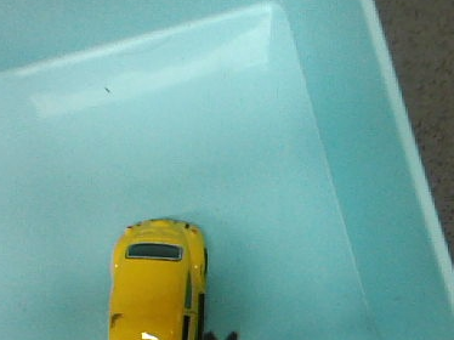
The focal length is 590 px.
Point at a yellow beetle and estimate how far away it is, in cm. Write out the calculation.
Pixel: (159, 255)
Opposite edges: (110, 319), (200, 328)
Size in the image = √((200 - 110)² + (328 - 319)²) = 90 px
Physical size ≈ 4.4 cm
Depth = focal length × physical size / size in the image = 590 × 4.4 / 90 = 28.8 cm
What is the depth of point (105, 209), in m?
0.324
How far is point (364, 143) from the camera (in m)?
0.249
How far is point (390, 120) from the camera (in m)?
0.215
